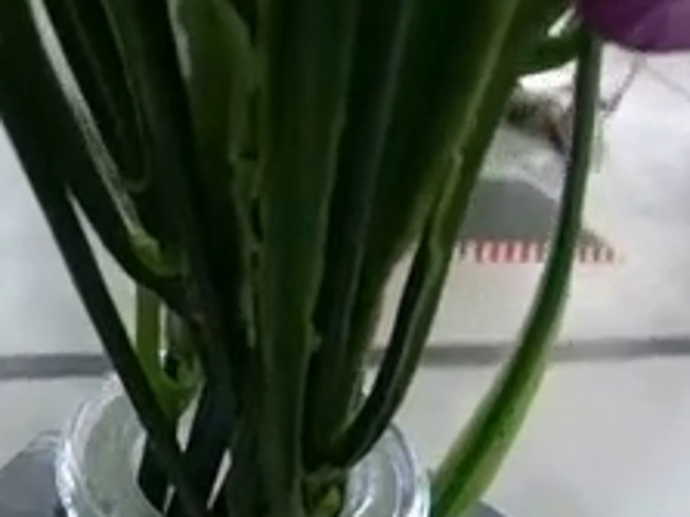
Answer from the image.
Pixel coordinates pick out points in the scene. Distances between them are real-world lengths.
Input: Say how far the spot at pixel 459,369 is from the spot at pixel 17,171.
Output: 1.28 m
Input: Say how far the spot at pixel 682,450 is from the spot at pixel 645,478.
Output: 0.20 m
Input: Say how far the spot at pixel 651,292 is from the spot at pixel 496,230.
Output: 0.50 m
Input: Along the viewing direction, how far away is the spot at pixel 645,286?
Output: 3.38 m
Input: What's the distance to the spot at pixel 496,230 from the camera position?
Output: 3.38 m
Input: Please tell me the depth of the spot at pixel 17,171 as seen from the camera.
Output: 2.64 m
